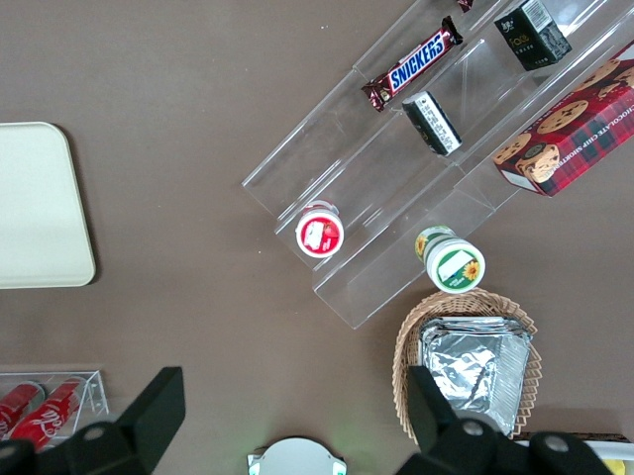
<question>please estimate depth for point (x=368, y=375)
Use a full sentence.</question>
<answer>The distance between the camera and point (x=368, y=375) comes out to 26.2 in.</answer>
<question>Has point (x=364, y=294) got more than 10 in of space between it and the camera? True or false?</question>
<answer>true</answer>
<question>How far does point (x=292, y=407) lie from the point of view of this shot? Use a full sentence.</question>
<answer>Seen from the camera, point (x=292, y=407) lies at a depth of 27.0 in.</answer>
